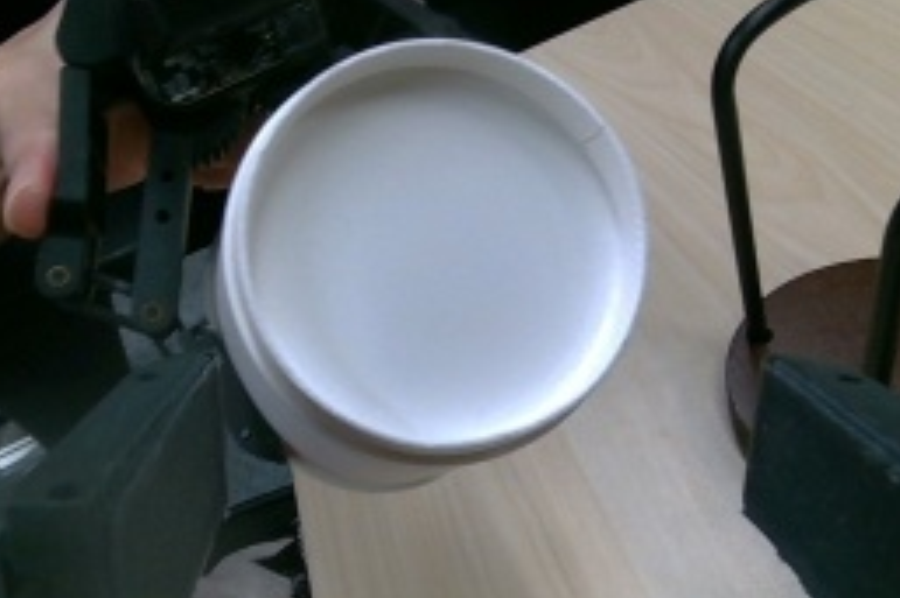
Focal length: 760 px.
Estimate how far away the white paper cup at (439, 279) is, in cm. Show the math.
Real size ~ 5.8 cm
Edge pixels: (333, 66), (521, 442)
Size in the image = sqrt((521 - 333)**2 + (442 - 66)**2) = 420 px
Distance = focal length * real size / size in the image = 760 * 5.8 / 420 = 10.5 cm
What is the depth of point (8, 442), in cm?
159.1
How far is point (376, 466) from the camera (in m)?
0.116
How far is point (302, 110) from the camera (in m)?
0.105
